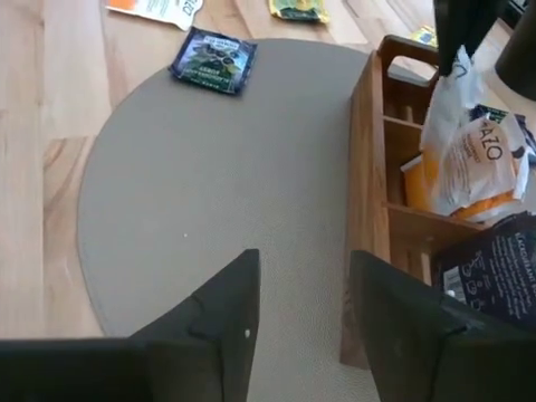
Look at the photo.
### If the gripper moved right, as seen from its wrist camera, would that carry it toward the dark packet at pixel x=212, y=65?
no

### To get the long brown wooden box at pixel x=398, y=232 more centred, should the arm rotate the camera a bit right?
yes

